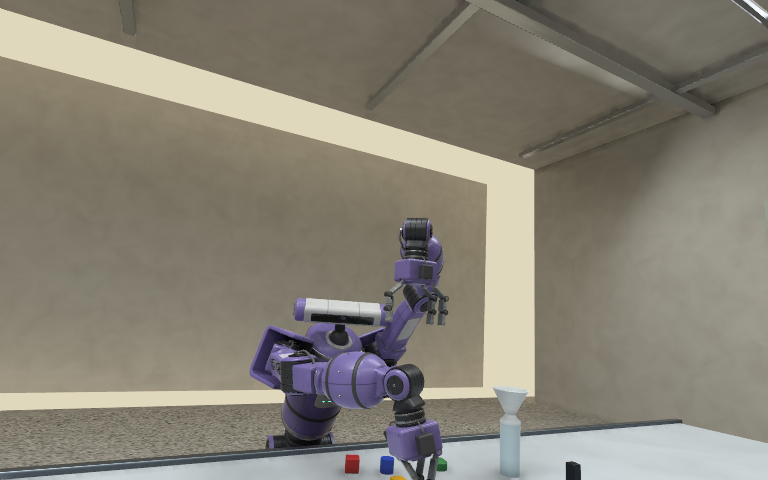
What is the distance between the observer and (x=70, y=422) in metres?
4.260

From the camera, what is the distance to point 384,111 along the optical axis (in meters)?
6.310

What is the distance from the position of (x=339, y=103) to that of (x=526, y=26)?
2.919 metres

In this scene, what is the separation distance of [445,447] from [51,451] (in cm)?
375.4

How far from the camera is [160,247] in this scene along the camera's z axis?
20.948 feet

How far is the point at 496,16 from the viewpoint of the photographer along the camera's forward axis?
423.4 centimetres

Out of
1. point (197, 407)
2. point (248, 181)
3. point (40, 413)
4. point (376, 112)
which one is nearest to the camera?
point (40, 413)

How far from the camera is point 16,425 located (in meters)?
4.040

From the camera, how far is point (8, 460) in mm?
3171

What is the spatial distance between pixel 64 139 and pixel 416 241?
6962mm

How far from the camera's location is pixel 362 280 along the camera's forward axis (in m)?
7.861

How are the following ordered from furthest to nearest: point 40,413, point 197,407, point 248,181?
point 248,181, point 197,407, point 40,413

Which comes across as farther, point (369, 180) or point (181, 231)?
point (369, 180)

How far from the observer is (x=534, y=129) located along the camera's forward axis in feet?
21.498

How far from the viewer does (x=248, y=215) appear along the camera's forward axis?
7.060 m

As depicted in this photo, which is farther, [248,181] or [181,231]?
[248,181]

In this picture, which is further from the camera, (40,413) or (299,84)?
(299,84)

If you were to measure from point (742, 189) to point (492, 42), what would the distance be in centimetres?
357.4

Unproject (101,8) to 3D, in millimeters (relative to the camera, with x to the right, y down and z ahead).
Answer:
(-3065, -2512, 4508)

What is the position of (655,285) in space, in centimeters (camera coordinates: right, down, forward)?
(380.5, 63.8, 582.2)

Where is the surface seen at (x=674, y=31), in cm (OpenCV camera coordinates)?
(298.8, -214.4, 427.3)

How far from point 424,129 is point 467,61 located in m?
1.882

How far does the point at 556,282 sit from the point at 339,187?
430.4 cm
